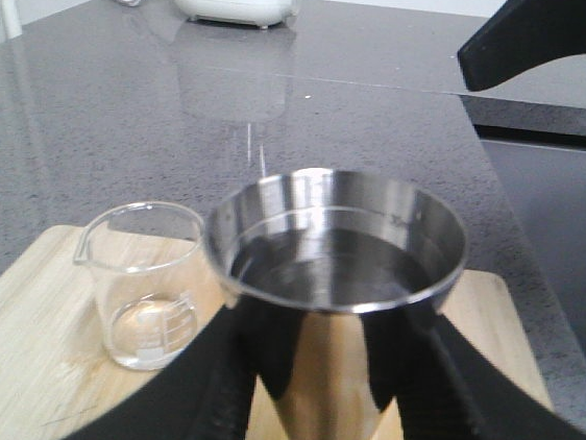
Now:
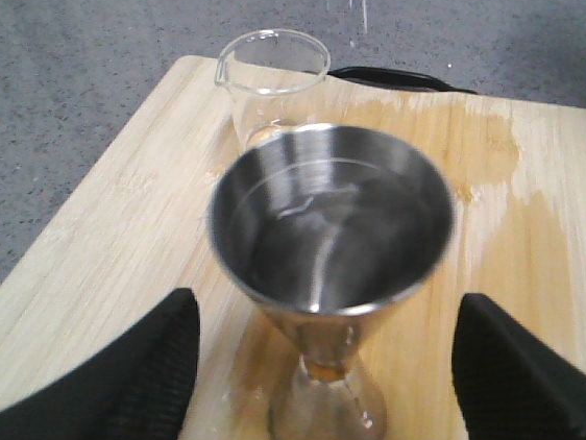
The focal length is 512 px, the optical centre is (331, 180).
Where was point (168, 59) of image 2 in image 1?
[36, 229]
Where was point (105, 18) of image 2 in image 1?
out of view
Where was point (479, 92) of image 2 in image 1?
hidden
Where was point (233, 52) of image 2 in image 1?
[100, 226]
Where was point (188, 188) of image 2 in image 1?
[35, 384]
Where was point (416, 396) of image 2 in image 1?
out of view
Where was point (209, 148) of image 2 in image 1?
[68, 332]
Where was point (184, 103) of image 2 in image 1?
[45, 280]
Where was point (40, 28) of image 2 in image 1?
out of view
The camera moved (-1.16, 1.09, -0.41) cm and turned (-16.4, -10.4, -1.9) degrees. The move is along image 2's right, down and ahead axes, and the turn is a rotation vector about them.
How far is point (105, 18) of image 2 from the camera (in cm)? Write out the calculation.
Same point in image 1: out of view, so can't triangulate
Depth ~ 40.3 cm
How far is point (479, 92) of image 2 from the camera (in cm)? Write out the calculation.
Same point in image 1: hidden, so can't triangulate
Depth ~ 34.5 cm
